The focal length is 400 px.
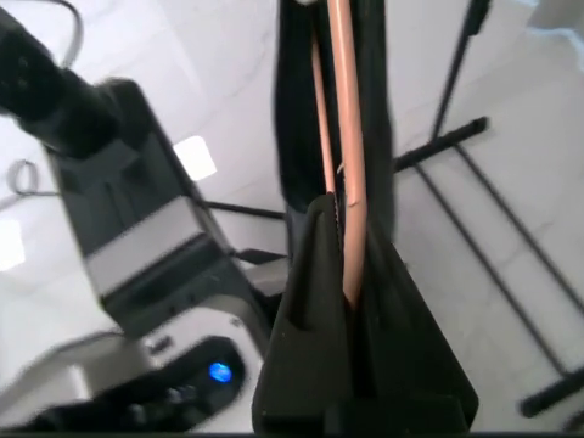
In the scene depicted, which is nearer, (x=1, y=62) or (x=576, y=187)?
(x=1, y=62)

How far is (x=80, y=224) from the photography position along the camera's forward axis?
470mm

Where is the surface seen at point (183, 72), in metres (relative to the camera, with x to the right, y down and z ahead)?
(-0.401, -0.540, 1.458)

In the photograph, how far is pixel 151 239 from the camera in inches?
17.15

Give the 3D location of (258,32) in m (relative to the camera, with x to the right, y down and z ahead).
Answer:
(-0.125, -0.697, 1.470)

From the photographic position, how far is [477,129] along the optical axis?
1.19 meters

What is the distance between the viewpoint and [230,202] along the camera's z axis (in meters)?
1.23

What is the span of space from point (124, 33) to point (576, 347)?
1.86 metres

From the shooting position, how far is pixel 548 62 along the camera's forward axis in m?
1.26

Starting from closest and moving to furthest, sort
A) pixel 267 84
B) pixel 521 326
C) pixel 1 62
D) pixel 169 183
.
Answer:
1. pixel 1 62
2. pixel 169 183
3. pixel 521 326
4. pixel 267 84

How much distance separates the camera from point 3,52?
0.35 meters

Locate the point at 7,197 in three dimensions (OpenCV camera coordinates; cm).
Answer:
(-95.4, -7.1, 133.8)

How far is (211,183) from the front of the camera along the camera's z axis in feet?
4.16

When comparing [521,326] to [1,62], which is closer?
[1,62]

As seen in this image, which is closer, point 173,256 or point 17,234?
point 173,256

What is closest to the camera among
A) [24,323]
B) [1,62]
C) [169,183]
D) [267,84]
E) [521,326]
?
[1,62]

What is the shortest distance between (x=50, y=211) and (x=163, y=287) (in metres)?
1.06

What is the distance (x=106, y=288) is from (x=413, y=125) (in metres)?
1.08

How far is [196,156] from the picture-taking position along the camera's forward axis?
131.4 cm

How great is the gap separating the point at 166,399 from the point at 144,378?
3.0 cm

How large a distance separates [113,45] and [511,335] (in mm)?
1719

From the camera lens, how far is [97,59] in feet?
5.14

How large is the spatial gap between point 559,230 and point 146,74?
1471 millimetres
